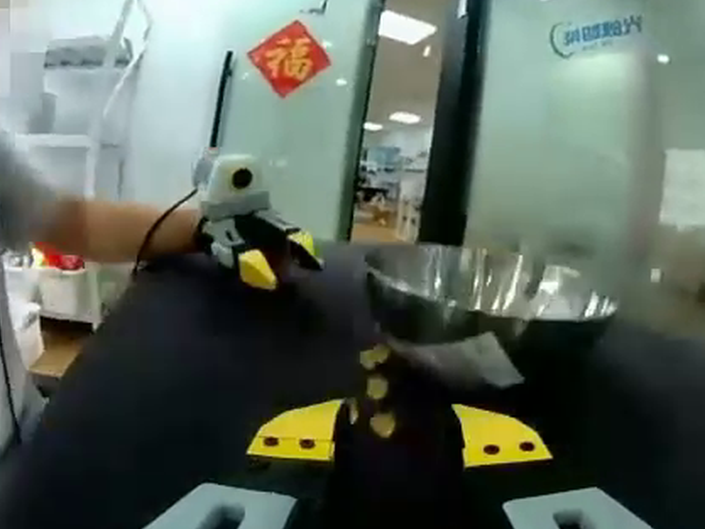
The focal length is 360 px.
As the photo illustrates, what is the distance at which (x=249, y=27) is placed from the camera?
1.57 meters

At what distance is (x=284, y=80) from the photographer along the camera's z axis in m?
1.68

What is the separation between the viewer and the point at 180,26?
1510 millimetres

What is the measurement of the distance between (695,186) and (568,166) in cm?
28.9

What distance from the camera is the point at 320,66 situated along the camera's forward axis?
168.5cm

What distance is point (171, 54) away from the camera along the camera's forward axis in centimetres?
155.5

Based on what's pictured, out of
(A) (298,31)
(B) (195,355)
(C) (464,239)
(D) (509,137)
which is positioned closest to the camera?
(B) (195,355)

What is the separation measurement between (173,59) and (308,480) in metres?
2.14

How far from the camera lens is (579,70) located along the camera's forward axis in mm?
543

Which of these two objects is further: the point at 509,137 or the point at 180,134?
the point at 180,134

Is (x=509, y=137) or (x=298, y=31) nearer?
(x=509, y=137)

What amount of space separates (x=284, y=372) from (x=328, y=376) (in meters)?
0.03

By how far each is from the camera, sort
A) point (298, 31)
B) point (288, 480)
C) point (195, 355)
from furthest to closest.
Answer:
point (298, 31)
point (195, 355)
point (288, 480)

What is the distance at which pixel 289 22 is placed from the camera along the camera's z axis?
5.231 feet

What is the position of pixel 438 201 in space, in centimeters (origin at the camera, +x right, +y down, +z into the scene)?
(24.4, -17.7, 98.4)

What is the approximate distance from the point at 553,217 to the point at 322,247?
48.8 cm

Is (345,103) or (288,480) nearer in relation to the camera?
(288,480)

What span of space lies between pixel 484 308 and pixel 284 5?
1982 millimetres

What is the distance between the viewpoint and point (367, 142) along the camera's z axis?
1815mm

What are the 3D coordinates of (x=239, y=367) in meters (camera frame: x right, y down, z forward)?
(-0.087, 0.079, 0.255)

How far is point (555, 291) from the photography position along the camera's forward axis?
0.27 meters

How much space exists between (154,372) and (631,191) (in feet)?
2.32

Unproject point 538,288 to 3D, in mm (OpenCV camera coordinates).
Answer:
(163, 23, 284)
